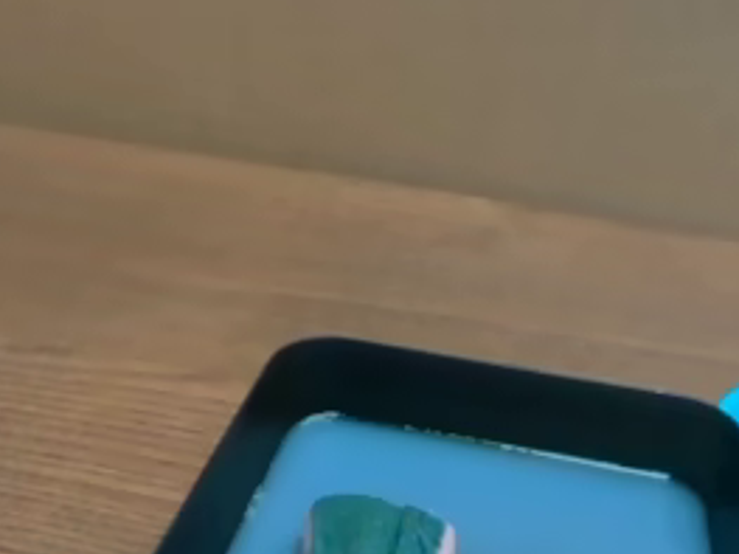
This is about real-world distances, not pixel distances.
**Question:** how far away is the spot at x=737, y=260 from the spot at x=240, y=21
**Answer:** My estimate is 365 mm.

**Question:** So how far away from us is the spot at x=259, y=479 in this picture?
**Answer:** It's roughly 349 mm from the lens.

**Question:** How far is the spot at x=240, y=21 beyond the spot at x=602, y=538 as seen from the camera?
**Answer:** Roughly 300 mm.

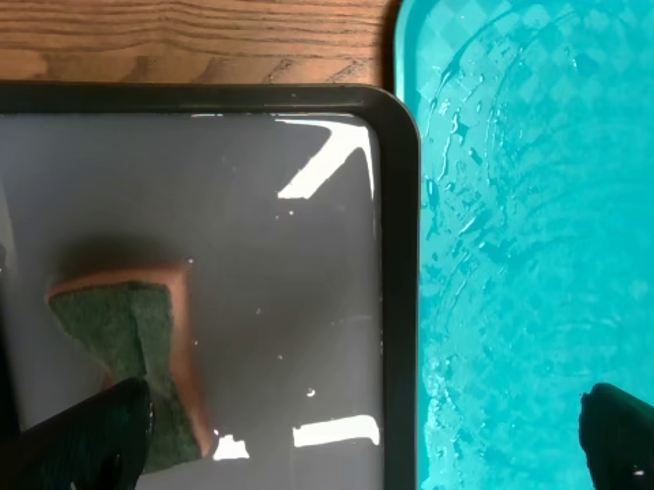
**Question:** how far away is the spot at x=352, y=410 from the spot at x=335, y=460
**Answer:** My estimate is 31 mm.

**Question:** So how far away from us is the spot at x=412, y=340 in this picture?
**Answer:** It's roughly 214 mm from the lens.

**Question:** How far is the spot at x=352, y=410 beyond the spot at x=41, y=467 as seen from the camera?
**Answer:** Roughly 171 mm.

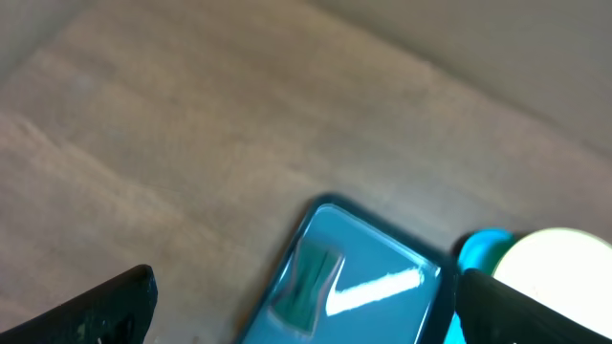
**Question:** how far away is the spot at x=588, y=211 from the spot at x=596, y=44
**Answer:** My estimate is 219 mm.

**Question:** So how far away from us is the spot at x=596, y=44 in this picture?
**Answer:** It's roughly 355 mm from the lens.

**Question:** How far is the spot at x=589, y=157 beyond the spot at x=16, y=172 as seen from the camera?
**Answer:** Roughly 87 mm.

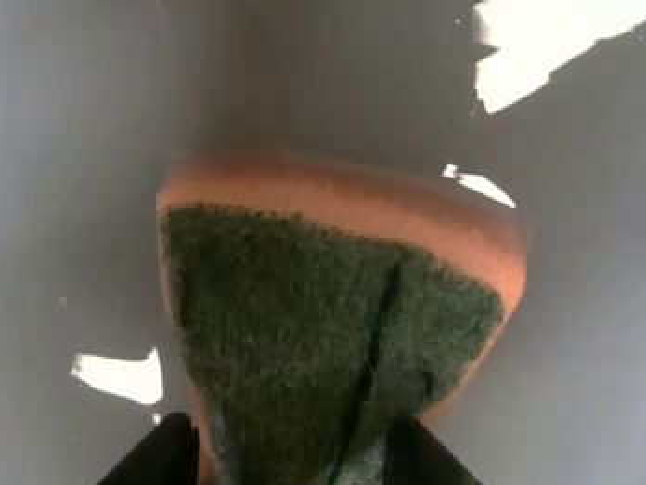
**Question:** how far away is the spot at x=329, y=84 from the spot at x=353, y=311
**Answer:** My estimate is 38 mm.

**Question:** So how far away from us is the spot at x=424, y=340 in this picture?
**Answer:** It's roughly 79 mm from the lens.

